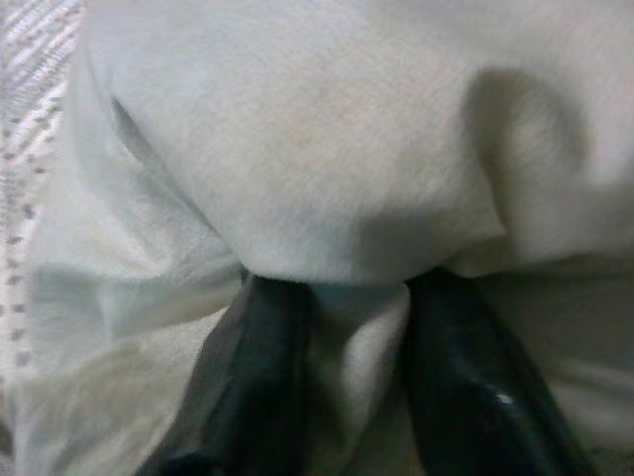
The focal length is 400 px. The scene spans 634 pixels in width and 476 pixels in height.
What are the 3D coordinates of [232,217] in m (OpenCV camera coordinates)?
(-0.013, -0.003, 0.063)

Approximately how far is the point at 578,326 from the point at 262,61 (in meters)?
0.075

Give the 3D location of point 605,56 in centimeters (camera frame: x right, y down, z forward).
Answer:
(4.4, -2.7, 6.2)

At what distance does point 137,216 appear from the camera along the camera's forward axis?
0.340ft

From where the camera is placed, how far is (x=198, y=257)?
0.323 feet

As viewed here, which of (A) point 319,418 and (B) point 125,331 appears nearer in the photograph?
(A) point 319,418

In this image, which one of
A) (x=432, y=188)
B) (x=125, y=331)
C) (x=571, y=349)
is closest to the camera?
(x=432, y=188)

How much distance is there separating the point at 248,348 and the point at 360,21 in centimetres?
5.3

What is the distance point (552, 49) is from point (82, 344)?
12.9 cm

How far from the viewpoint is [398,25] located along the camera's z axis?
61mm

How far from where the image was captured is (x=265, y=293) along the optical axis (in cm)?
6.7

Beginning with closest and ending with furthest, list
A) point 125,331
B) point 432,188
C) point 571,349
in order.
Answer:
point 432,188
point 571,349
point 125,331

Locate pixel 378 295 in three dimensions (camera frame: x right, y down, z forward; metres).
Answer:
(0.010, 0.010, 0.070)

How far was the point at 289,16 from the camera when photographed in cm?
6.5

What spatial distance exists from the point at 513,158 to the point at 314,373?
47 millimetres

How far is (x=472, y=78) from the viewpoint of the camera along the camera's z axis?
5.7 centimetres

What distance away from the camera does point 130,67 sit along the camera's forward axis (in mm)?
84

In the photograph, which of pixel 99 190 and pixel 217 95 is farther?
pixel 99 190

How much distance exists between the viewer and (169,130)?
0.068 metres

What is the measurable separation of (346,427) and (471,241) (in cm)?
3.9

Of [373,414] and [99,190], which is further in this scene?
[99,190]

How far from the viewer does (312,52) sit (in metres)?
0.062
